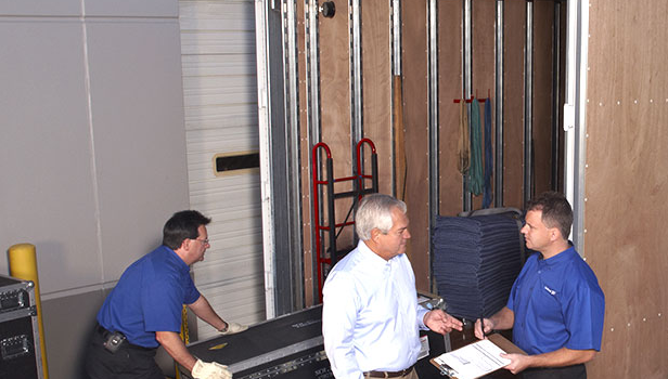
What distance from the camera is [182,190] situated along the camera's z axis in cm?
766

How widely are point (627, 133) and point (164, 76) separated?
3951mm

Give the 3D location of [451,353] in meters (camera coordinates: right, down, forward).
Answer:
(0.60, 0.83, 4.67)

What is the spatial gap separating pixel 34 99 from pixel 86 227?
3.40ft

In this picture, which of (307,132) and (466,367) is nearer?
(466,367)

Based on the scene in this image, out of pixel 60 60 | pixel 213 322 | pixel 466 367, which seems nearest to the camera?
pixel 466 367

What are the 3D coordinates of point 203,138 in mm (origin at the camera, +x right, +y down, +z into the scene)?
(-1107, -437, 7987)

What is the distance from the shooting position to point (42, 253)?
6981mm

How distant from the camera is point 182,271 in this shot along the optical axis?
515 centimetres

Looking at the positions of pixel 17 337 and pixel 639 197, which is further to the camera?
pixel 17 337

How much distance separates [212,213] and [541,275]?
13.2 ft

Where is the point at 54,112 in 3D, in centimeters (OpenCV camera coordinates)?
(-204, -57, 696)

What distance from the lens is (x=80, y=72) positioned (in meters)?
7.07

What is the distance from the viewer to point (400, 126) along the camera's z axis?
789cm

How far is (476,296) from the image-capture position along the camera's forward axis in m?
6.07

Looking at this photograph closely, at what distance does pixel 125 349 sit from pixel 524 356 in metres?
2.17

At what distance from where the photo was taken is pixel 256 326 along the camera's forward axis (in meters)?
5.83

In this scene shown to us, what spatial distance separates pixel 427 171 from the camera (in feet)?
27.5

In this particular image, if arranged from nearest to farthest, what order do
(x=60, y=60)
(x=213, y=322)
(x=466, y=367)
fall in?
1. (x=466, y=367)
2. (x=213, y=322)
3. (x=60, y=60)

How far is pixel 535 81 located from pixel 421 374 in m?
4.32

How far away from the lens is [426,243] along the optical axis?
8.37 metres

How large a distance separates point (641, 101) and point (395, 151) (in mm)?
3187

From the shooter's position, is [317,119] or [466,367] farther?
[317,119]
